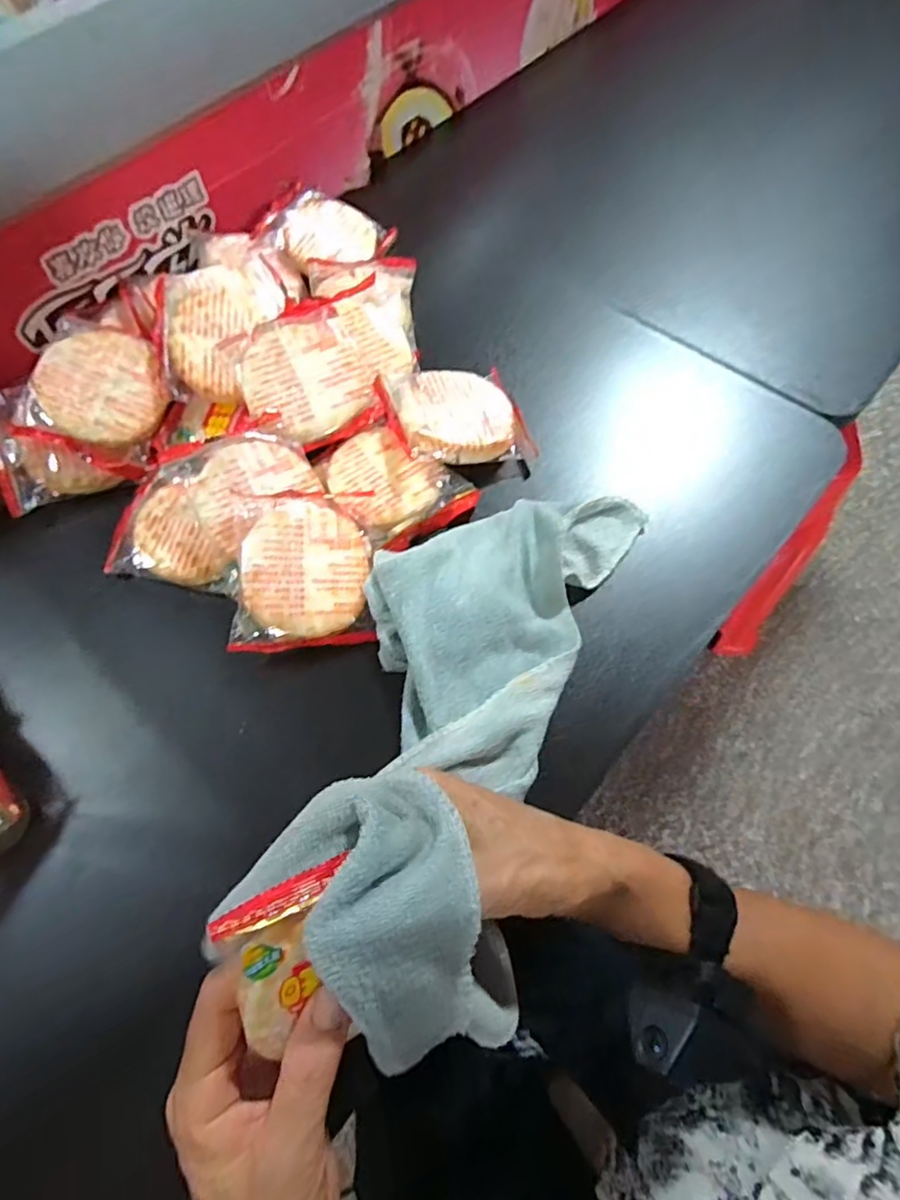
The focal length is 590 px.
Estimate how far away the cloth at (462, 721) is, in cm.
32.5
